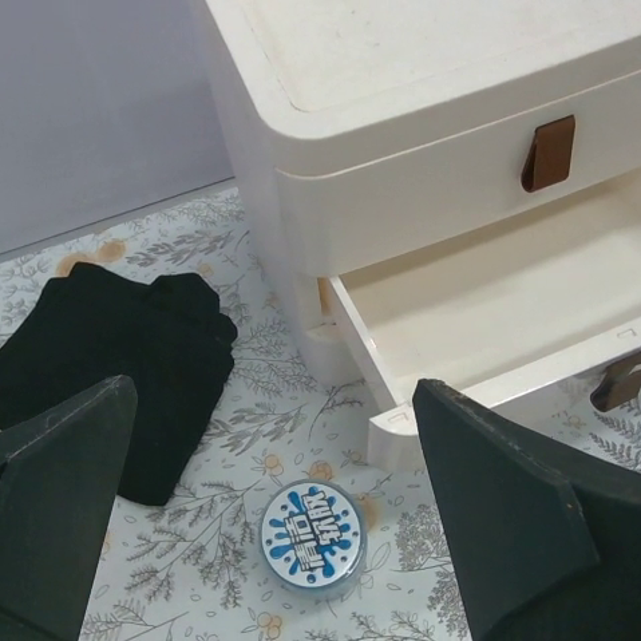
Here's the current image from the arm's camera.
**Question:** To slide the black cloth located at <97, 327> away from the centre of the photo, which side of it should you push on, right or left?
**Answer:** right

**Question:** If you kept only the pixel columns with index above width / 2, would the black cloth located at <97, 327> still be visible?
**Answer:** no

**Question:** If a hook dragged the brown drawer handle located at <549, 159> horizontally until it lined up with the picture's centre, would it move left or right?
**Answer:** left

